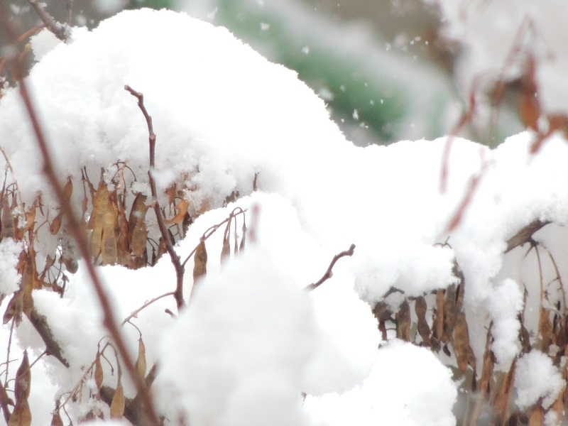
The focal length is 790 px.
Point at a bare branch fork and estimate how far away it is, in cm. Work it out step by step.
Location: (156, 204)
Endpoints: (126, 84), (182, 306)
Size in the image = √((182 − 126)² + (306 − 84)²) = 229 px
True size ≈ 17.1 cm
Distance = focal length × true size ÷ size in the image = 790 × 17.1 ÷ 229 = 59.0 cm
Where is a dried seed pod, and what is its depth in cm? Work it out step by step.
Location: (462, 343)
Endpoints: (460, 312), (463, 371)
Size in the image = √((463 − 460)² + (371 − 312)²) = 59 px
True size ≈ 6.4 cm
Distance = focal length × true size ÷ size in the image = 790 × 6.4 ÷ 59 = 85.7 cm
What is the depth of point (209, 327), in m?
0.382
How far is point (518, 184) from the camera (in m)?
0.894
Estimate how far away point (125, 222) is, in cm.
79.7
